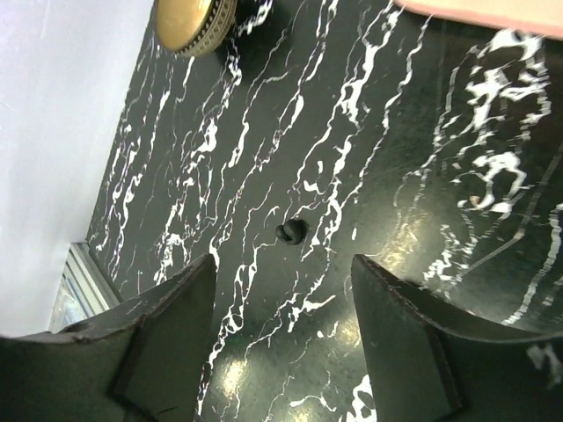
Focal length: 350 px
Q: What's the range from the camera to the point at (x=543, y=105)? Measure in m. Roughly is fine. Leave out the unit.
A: 0.21
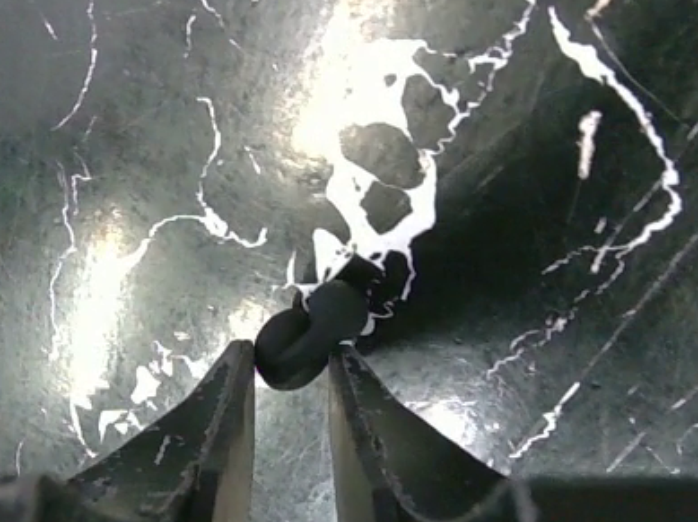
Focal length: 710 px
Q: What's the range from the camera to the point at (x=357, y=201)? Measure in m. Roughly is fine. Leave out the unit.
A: 0.14
